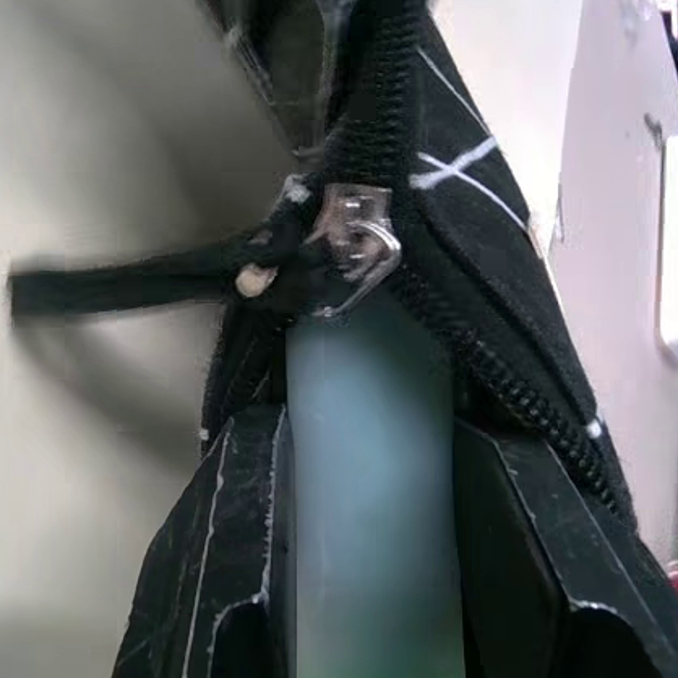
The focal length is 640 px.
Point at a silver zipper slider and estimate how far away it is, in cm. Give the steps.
Position in the image: (354, 227)
Opposite edges: (350, 186), (358, 302)
Apparent size = √((358 − 350)² + (302 − 186)²) = 116 px
Real size ≈ 1.4 cm
Depth = focal length × real size / apparent size = 640 × 1.4 / 116 = 7.7 cm
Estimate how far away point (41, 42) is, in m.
0.127
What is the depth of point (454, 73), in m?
0.100
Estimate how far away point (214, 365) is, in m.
0.093
